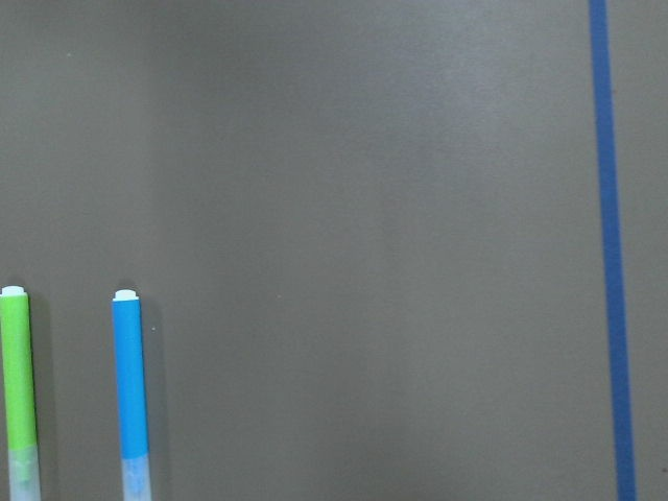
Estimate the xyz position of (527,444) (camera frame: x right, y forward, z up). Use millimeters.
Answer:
(109, 272, -110)

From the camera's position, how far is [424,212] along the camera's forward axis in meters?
0.29

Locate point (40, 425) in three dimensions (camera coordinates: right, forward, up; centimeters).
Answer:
(-18.4, 30.1, -11.1)

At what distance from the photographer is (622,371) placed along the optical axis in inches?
10.61

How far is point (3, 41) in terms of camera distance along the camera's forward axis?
0.33 m

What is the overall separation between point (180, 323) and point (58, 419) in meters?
0.10

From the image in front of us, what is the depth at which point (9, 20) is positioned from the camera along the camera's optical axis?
1.070ft

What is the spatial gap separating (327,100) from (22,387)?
25.6 centimetres

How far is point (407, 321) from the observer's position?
0.930 ft

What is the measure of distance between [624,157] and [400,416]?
0.652 ft

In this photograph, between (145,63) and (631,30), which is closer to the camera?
(631,30)

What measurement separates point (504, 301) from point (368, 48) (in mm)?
174

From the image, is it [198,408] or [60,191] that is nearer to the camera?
[198,408]

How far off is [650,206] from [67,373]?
0.36m

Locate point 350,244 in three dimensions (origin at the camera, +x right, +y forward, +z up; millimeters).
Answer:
(10, 290, 2)

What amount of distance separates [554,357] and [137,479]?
0.25 meters

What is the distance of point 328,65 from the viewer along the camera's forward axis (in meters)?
0.30

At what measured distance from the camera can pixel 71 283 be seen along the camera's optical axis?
0.31 m

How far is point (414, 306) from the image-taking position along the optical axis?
28.4cm

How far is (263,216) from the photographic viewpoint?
297mm

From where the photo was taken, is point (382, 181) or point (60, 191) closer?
point (382, 181)
